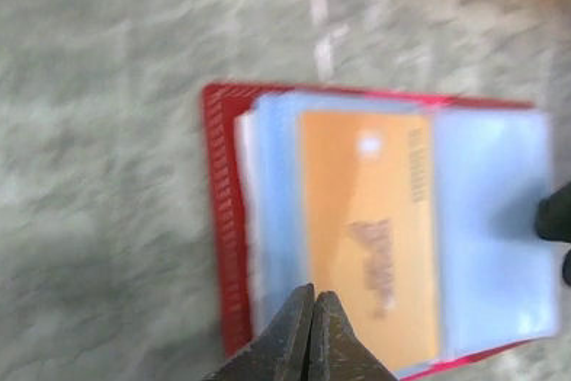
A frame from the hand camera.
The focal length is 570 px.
Q1. Which is it in the photo: is the orange credit card up or down from the red cover at 227,101?
A1. Down

Q2. in the photo, which way should the gripper shift sideways to get out of the way of the orange credit card?
A2. Left

Q3. From the camera's view, to reach the orange credit card, which way must the red cover at 227,101 travel horizontally?
A3. Right

